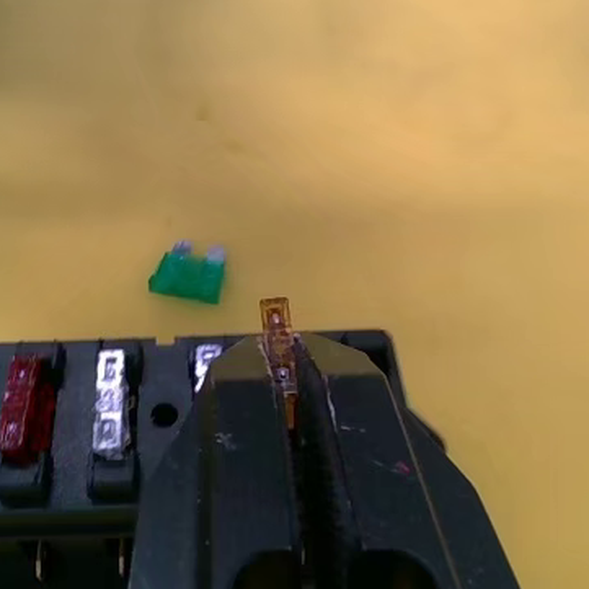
Nearer to camera: the red fuse at (30, 400), or the green fuse at (193, 278)? Answer: red fuse
Can you estimate how long the red fuse at (30, 400) is? [centimeters] A rough figure will do. Answer: 2
